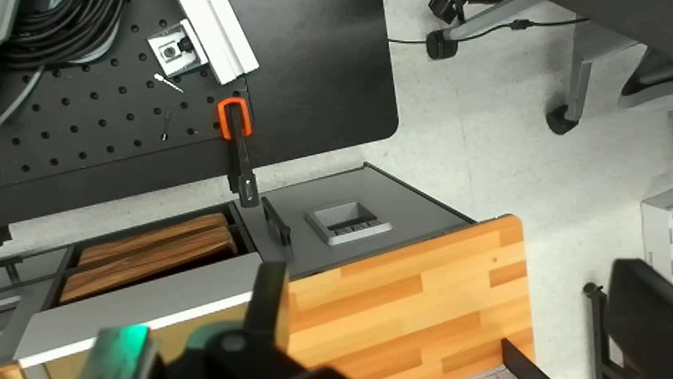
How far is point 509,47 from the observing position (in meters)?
1.379

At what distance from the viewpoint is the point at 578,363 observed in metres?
1.635

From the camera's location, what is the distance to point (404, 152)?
137.6cm

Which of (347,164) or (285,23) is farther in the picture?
(347,164)

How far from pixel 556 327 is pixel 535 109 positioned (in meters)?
0.606

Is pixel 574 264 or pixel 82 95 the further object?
pixel 574 264

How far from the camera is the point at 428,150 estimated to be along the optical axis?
1.389 metres

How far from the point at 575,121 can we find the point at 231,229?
83.9 cm

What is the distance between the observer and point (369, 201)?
3.579ft

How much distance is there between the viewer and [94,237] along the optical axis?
4.272ft

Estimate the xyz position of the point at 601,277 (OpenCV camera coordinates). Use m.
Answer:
(0.725, 0.240, 1.589)

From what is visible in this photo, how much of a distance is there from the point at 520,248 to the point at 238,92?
0.507 metres

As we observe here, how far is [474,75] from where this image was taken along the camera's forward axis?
1375 mm

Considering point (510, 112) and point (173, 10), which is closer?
point (173, 10)

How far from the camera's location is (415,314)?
2.823ft

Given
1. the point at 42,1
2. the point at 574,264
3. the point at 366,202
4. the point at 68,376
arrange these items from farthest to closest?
the point at 574,264, the point at 366,202, the point at 68,376, the point at 42,1

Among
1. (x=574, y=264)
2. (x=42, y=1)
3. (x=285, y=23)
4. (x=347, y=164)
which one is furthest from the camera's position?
(x=574, y=264)

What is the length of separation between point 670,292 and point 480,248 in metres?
0.742

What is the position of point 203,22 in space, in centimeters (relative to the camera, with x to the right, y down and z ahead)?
(-11.8, -14.7, 53.4)

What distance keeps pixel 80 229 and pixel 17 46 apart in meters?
0.854

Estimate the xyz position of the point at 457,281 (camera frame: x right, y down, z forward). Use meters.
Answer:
(0.179, 0.136, 0.864)

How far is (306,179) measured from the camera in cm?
133.6

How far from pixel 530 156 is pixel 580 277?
1.259ft
